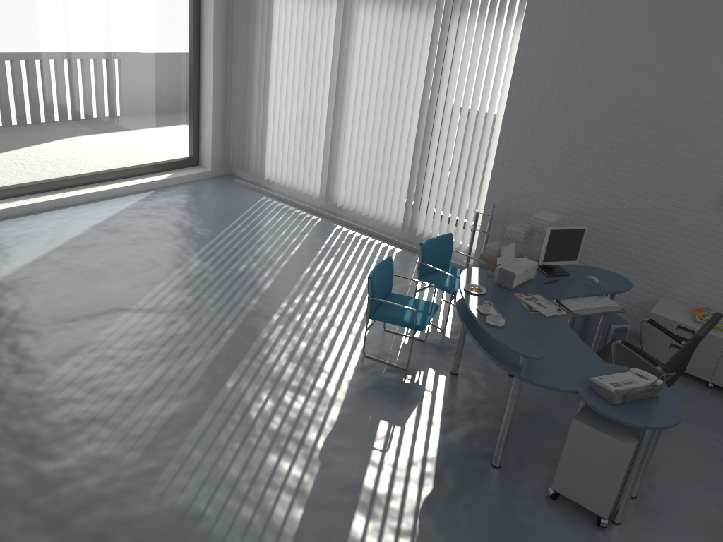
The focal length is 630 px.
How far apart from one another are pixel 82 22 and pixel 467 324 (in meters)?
5.80

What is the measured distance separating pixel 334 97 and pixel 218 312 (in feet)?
11.2

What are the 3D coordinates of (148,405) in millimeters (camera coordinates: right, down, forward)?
(-1444, 912, 4247)

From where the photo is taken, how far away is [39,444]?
380 centimetres

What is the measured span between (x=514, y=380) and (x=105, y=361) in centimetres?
295

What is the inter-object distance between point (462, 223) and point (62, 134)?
4794 millimetres

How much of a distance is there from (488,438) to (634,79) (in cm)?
337

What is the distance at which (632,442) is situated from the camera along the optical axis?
11.5 feet

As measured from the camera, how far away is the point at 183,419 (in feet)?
13.6

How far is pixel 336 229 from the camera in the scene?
7.68 metres

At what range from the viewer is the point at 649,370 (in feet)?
15.2

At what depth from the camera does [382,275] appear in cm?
512

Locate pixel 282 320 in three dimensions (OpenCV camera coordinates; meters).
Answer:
(-0.69, 0.43, 5.51)

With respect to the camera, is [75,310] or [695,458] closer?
[695,458]

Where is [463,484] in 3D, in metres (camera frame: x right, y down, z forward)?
(0.64, 1.33, 3.91)

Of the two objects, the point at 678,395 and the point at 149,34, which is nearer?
the point at 678,395

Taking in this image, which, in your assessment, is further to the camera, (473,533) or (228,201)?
(228,201)

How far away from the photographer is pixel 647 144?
5502 millimetres

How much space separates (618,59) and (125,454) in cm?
500

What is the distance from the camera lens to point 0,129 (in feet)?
22.3

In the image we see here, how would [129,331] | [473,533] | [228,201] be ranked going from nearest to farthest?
1. [473,533]
2. [129,331]
3. [228,201]

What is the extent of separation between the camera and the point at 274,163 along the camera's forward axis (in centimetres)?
851

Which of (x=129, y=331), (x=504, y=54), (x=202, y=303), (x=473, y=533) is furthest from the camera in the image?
(x=504, y=54)
